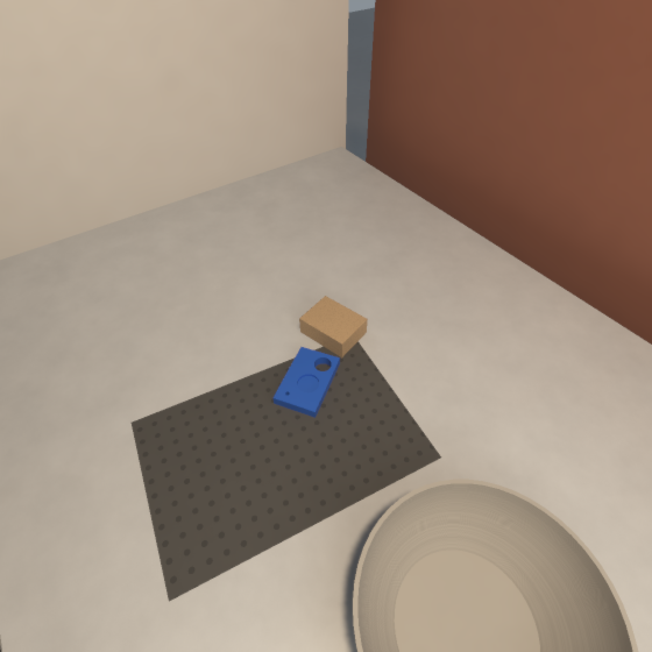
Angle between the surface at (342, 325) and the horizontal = 0°
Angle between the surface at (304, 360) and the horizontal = 0°
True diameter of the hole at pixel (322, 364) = 2.3 centimetres
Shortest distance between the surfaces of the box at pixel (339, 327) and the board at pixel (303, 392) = 1.0 centimetres
